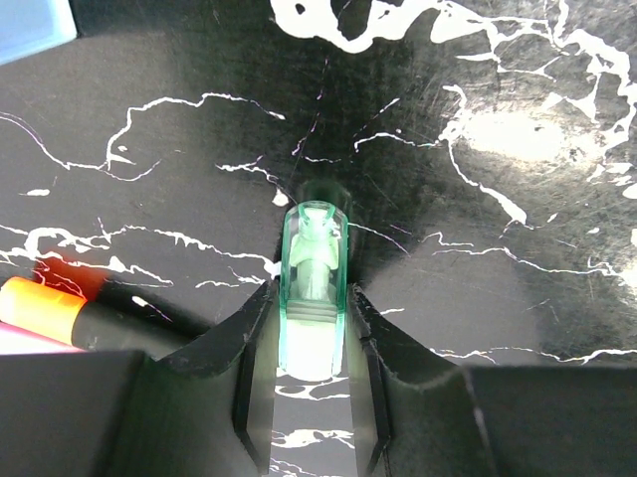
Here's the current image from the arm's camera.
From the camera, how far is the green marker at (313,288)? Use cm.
13.5
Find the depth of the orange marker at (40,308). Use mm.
166
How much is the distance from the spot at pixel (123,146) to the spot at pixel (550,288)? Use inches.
6.1
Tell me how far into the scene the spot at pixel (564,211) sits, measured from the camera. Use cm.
11.8
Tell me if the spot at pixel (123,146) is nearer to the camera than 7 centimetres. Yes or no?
No.
